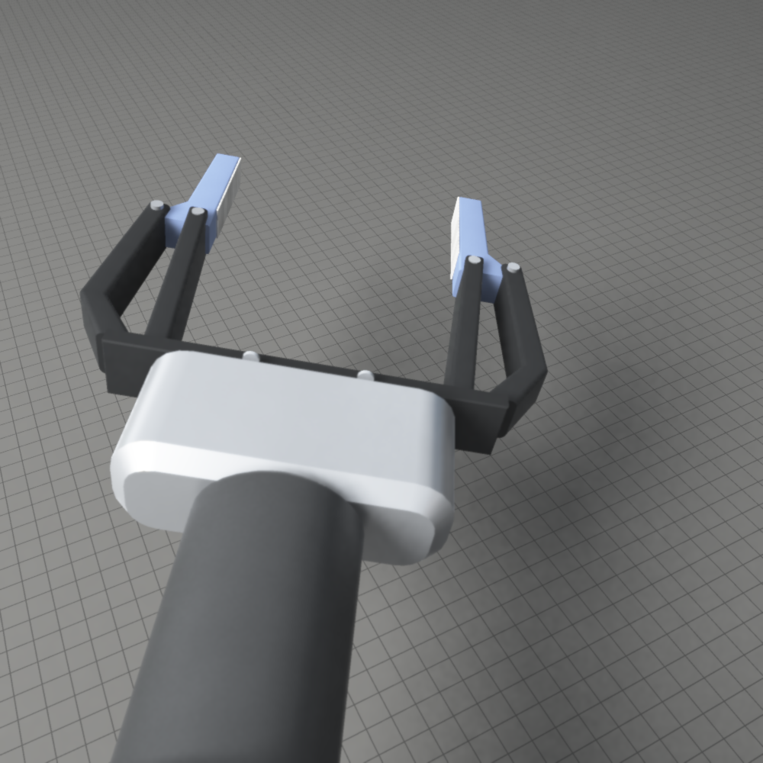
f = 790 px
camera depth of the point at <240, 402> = 8.3 in
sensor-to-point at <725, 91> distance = 25.5 in
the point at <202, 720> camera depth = 5.7 in
